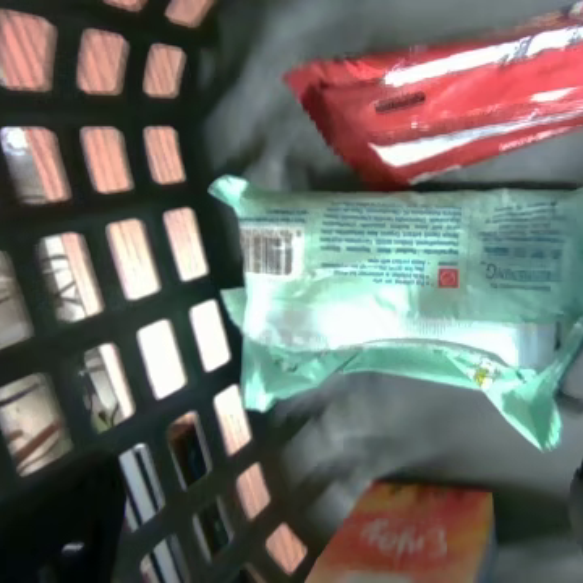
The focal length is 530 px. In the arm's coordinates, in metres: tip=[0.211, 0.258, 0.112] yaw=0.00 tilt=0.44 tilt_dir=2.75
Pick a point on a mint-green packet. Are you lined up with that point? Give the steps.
Mint-green packet: at (420, 285)
Spot straight below the gripper: (434, 348)
Offset right in the image: about -0.006 m
Offset up in the image: about 0.018 m
Image right, in the arm's axes = (cos(yaw), sin(yaw)) = (cos(0.00), sin(0.00)) = (1.000, 0.000)
Image up, in the arm's axes = (-sin(yaw), cos(yaw)) = (0.000, 1.000)
Move = offset right * image right + offset up * image up = -0.006 * (1.000, 0.000) + 0.018 * (0.000, 1.000) = (-0.006, 0.018) m
Goal = tip + move = (0.211, 0.258) + (-0.006, 0.018) = (0.205, 0.276) m
Length of the move = sqrt((-0.006)^2 + 0.018^2) = 0.019 m
Lined up (within 0.02 m)? 0.019 < 0.02, so yes
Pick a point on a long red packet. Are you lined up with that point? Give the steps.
Long red packet: at (420, 110)
Spot straight below the gripper: (434, 348)
Offset right in the image: about -0.013 m
Offset up in the image: about 0.067 m
Image right, in the arm's axes = (cos(yaw), sin(yaw)) = (cos(0.00), sin(0.00)) = (1.000, 0.000)
Image up, in the arm's axes = (-sin(yaw), cos(yaw)) = (0.000, 1.000)
Move = offset right * image right + offset up * image up = -0.013 * (1.000, 0.000) + 0.067 * (0.000, 1.000) = (-0.013, 0.067) m
Goal = tip + move = (0.211, 0.258) + (-0.013, 0.067) = (0.198, 0.325) m
Length of the move = sqrt((-0.013)^2 + 0.067^2) = 0.068 m
Lined up (within 0.02 m)? 0.068 >= 0.02, so no
